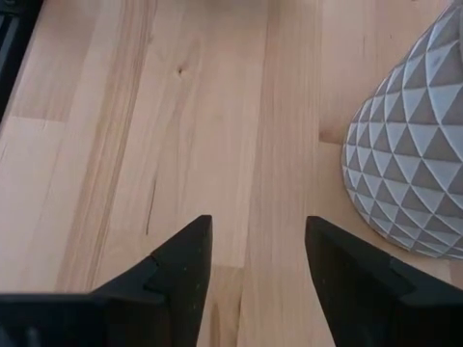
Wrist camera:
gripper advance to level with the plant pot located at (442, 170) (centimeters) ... 3
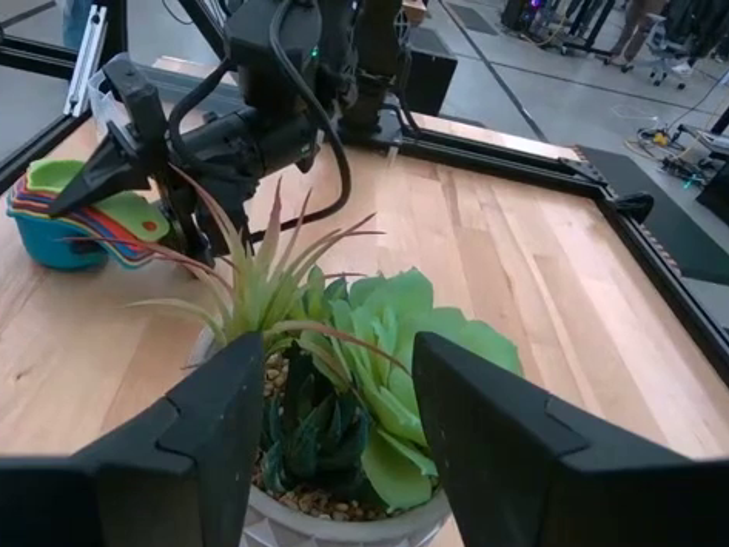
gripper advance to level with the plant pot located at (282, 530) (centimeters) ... 3
